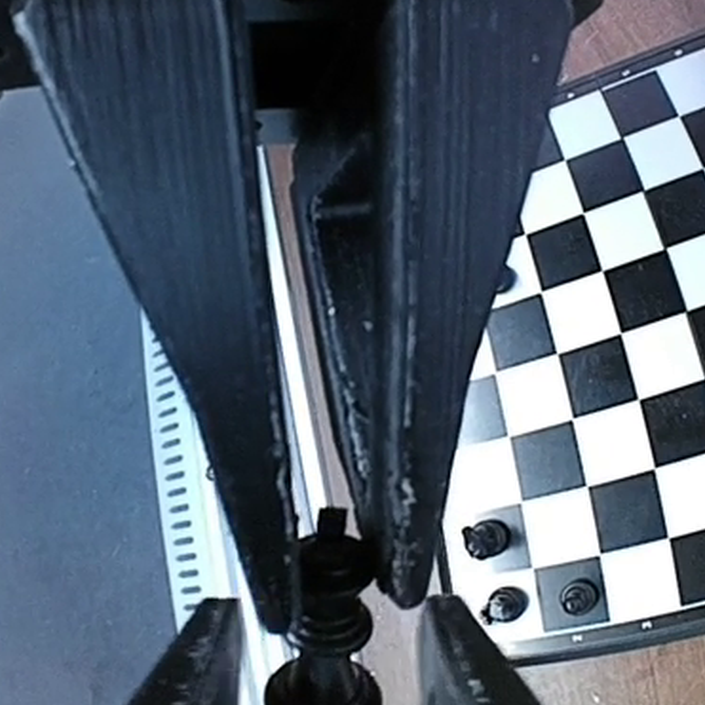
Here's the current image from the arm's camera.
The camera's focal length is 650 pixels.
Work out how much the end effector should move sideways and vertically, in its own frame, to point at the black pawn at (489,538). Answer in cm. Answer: Right by 7.4 centimeters and down by 12.5 centimeters.
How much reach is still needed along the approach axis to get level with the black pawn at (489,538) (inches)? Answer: 5.5 inches.
